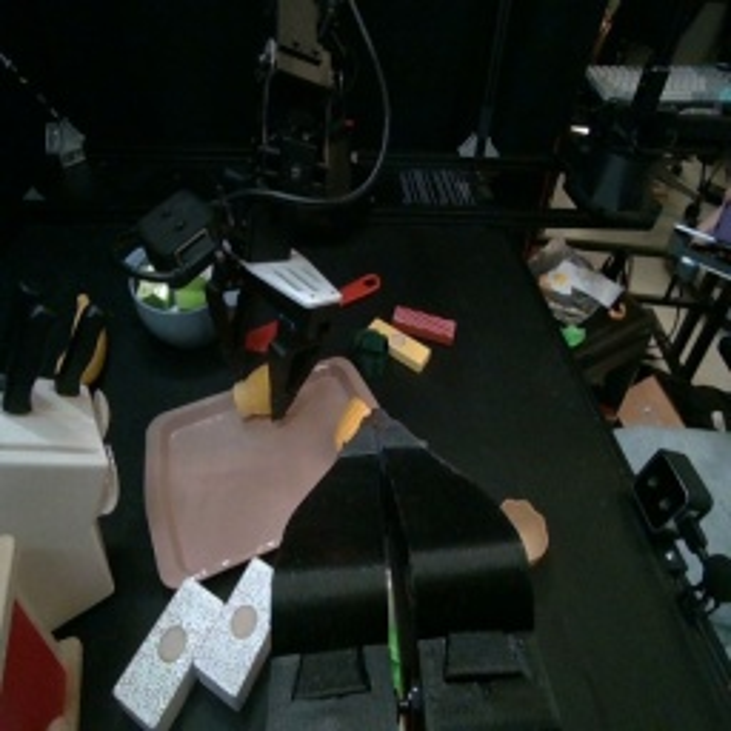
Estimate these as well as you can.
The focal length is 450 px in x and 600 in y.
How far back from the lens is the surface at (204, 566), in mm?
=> Maybe 354 mm.
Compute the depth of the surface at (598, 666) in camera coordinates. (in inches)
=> Approximately 13.2 in.
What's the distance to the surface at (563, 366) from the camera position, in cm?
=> Roughly 52.6 cm.
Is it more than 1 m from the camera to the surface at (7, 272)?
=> No
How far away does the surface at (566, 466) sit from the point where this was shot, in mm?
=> 441 mm from the camera.
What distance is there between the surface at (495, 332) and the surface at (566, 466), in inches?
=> About 6.3 in, straight-line.
